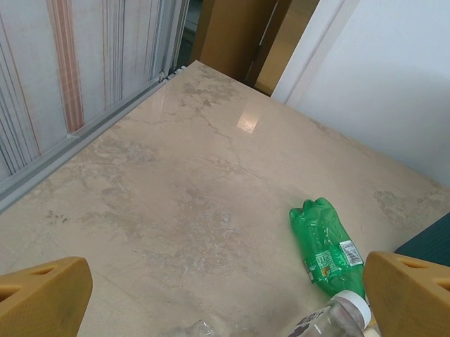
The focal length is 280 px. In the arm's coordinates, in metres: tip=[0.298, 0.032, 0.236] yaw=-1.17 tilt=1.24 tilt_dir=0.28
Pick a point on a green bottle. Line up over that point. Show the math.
Green bottle: at (333, 261)
Where the gripper would land: below the picture
Error right in the picture ~ 0.205 m
Error up in the picture ~ 0.112 m
Picture right, in the arm's axes = (cos(yaw), sin(yaw)) = (cos(-1.17), sin(-1.17)) = (0.390, -0.921)
Picture up, in the arm's axes = (-sin(yaw), cos(yaw)) = (0.921, 0.390)
Move = error right * picture right + error up * picture up = 0.205 * (0.390, -0.921) + 0.112 * (0.921, 0.390) = (0.183, -0.145) m
New position = tip + move = (0.298, 0.032) + (0.183, -0.145) = (0.481, -0.113) m
Length of the move = sqrt(0.183**2 + (-0.145)**2) = 0.233 m
Lined up before the move (within 0.02 m)? 0.233 >= 0.02, so no
